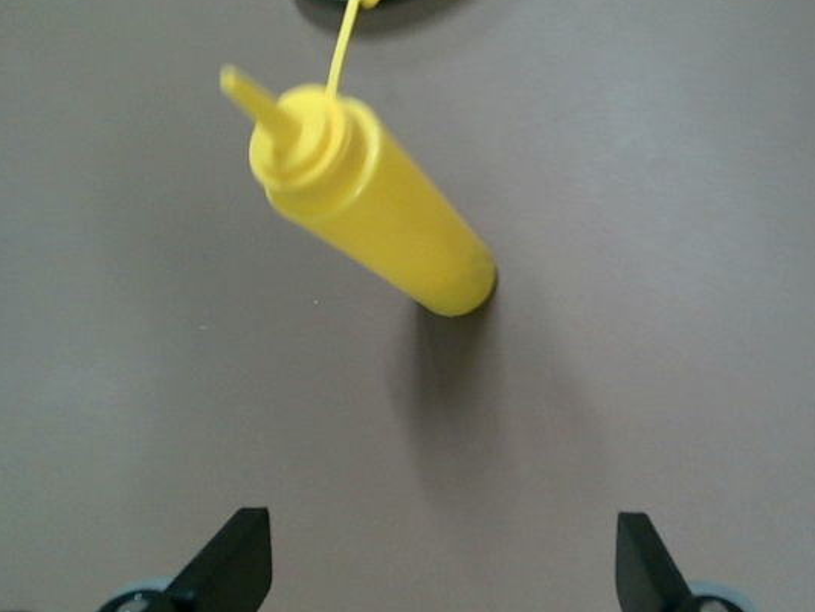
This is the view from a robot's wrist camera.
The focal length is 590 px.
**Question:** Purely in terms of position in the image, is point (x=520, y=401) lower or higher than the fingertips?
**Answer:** higher

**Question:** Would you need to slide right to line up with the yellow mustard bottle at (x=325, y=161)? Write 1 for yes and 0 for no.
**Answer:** 0

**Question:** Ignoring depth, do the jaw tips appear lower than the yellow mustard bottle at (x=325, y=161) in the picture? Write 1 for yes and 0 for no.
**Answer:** 1

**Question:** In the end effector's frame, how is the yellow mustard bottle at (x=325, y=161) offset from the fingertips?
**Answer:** left: 4.1 cm / up: 10.4 cm / forward: 3.8 cm

